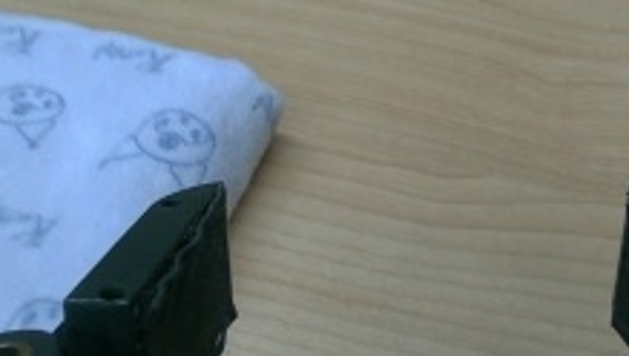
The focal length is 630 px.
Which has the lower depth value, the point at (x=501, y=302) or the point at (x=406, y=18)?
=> point at (x=501, y=302)
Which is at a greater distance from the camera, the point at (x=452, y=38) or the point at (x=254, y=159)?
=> point at (x=452, y=38)
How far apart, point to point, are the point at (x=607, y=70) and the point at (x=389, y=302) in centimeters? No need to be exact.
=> 12
